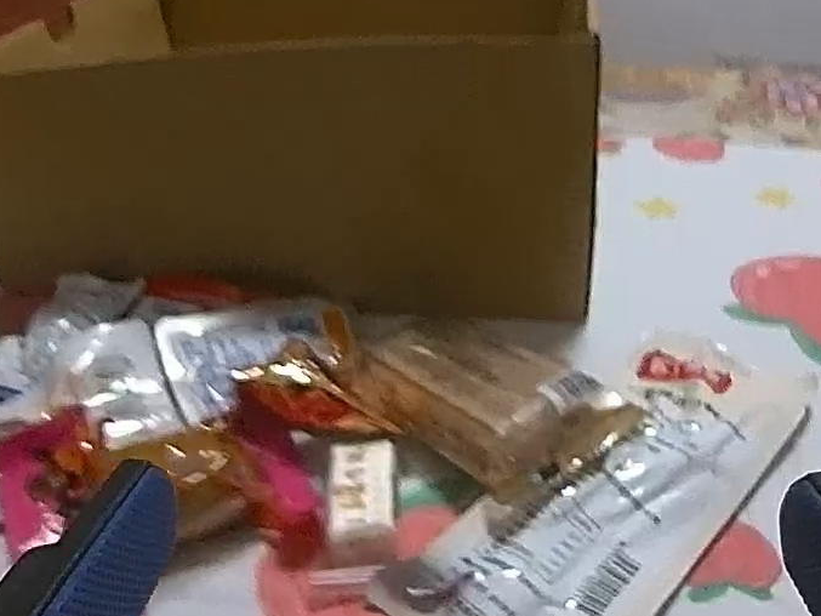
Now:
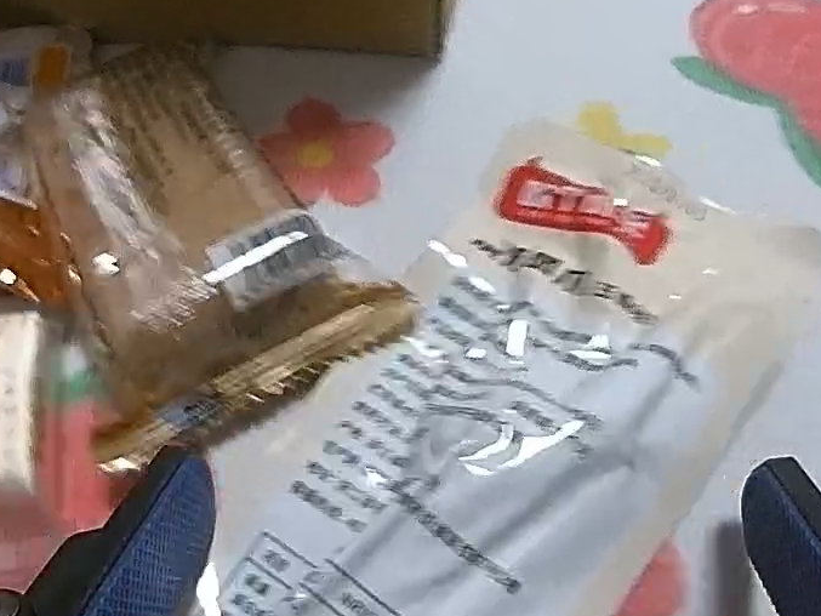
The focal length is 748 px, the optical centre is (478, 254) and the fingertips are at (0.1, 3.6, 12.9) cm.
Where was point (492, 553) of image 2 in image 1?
[646, 503]
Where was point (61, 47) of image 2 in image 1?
[337, 311]
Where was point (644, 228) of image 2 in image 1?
[718, 378]
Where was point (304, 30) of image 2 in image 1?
[505, 305]
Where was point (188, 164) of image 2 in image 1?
[499, 360]
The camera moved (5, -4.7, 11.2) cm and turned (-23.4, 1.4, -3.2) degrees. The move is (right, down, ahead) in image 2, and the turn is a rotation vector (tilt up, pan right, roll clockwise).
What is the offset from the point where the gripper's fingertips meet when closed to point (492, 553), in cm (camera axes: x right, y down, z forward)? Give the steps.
In image 1: (646, 503)
Lens distortion: too large to triangulate
Depth ≈ 11.5 cm
Right of the camera ≈ 0.2 cm
Down from the camera ≈ 4.9 cm
Offset = (right, down, depth) - fingertips = (0.2, 4.9, 11.5) - (0.1, 3.6, 12.9) = (0.1, 1.3, -1.4) cm
Would closing now pinch that exact spot? yes
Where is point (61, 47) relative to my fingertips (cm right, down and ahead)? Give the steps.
In image 1: (337, 311)
Lens distortion: too large to triangulate
Depth ≈ 17.7 cm
Right of the camera ≈ -11.5 cm
Down from the camera ≈ -5.7 cm
Offset = (right, down, depth) - fingertips = (-11.5, -5.7, 17.7) - (0.1, 3.6, 12.9) = (-11.6, -9.3, 4.8) cm
Would closing now pinch that exact spot? no
